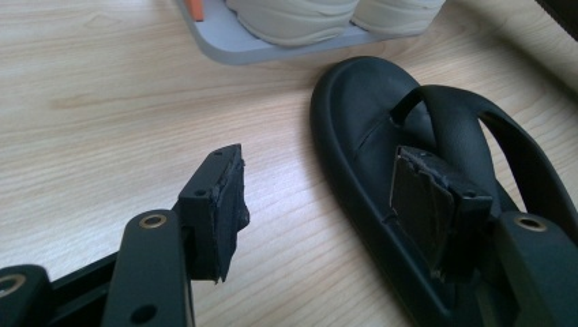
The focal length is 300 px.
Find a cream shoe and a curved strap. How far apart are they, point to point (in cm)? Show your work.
Cream shoe: pixel (289, 23), depth ~ 19.2 cm
Curved strap: pixel (458, 108), depth ~ 16.4 cm
Offset in the image plane ~ 11.2 cm
Depth offset = 19.2 - 16.4 = 2.8 cm
Total distance = sqrt(offset in the image plane**2 + depth offset**2) = sqrt(11.2**2 + 2.8**2) = 11.5 cm
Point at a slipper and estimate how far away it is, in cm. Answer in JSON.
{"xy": [378, 112], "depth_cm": 20.6}
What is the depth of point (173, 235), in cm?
6.5
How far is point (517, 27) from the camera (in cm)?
37.6
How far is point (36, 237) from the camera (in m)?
0.13
